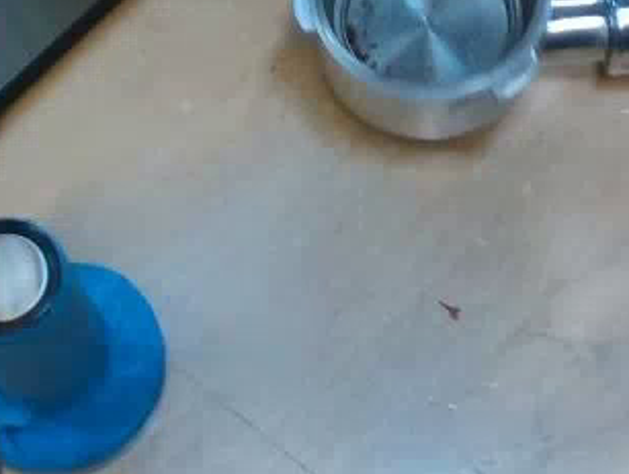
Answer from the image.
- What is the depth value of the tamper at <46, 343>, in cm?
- That's 25 centimeters.
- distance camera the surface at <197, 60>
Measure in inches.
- It's 13 inches away.
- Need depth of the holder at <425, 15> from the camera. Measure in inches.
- 13 inches.
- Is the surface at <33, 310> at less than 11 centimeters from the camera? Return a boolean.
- false
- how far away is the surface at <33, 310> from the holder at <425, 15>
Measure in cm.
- Somewhere around 14 centimeters.
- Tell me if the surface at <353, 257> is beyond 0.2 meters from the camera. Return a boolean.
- true
